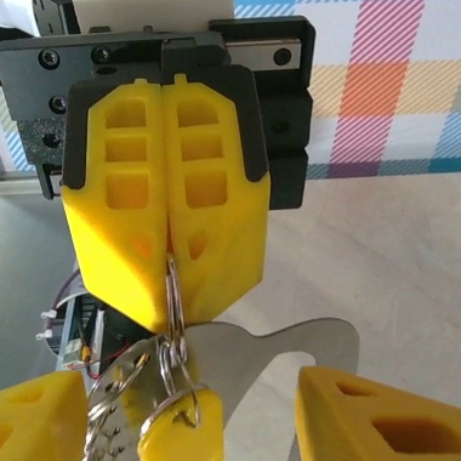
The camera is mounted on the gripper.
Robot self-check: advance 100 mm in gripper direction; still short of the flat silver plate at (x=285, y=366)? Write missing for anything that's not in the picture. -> yes
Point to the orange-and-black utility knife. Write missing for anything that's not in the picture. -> missing
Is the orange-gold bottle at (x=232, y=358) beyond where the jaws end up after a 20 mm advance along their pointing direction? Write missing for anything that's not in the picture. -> missing
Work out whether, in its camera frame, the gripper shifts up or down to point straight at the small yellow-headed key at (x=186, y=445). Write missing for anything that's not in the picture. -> Camera frame says down.
